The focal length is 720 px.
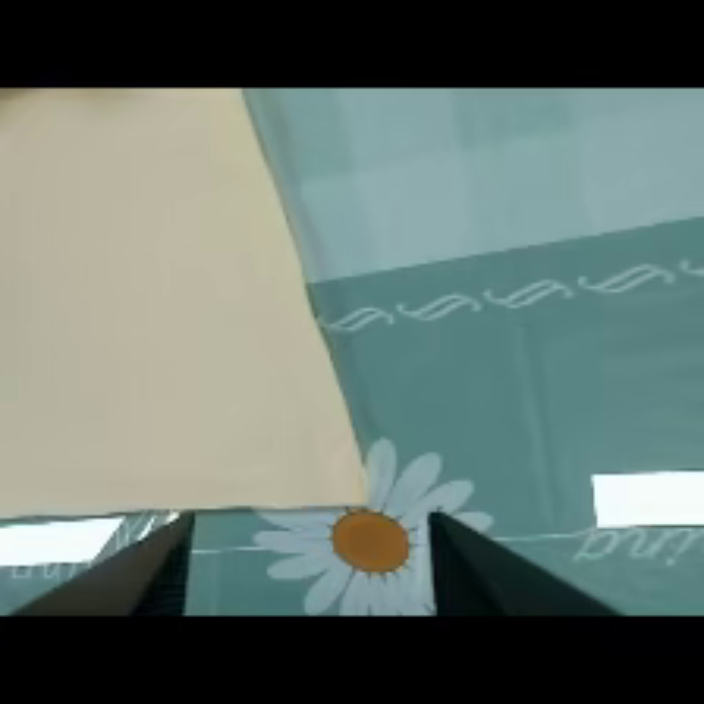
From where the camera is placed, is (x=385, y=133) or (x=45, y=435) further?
(x=45, y=435)

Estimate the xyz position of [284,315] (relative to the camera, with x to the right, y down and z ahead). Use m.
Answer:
(-0.009, -0.033, 0.314)

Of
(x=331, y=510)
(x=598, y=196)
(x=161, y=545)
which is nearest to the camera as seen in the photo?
(x=161, y=545)

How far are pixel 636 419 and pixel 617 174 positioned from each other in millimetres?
101

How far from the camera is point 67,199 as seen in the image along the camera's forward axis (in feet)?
1.022

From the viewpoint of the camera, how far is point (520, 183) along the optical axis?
0.888 feet

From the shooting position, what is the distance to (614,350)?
290mm

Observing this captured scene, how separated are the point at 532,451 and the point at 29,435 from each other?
251mm

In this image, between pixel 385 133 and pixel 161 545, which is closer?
pixel 161 545

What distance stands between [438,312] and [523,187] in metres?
0.058

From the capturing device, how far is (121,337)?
0.338 m

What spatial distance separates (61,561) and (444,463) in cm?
23.0

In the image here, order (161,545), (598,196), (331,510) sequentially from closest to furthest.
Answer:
(161,545) < (598,196) < (331,510)

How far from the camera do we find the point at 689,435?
29.8cm

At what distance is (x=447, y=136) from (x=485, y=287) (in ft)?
0.198

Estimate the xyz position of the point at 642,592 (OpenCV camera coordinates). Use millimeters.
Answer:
(156, 93, 334)

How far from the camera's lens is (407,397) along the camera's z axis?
31.8 cm

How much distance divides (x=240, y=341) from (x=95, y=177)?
9.2cm

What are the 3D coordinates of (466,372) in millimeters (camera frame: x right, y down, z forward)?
(69, -9, 307)

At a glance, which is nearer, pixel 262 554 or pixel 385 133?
pixel 385 133

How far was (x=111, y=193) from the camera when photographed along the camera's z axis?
0.306 meters

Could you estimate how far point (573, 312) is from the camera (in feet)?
0.940

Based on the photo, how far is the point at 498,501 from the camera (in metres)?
0.331
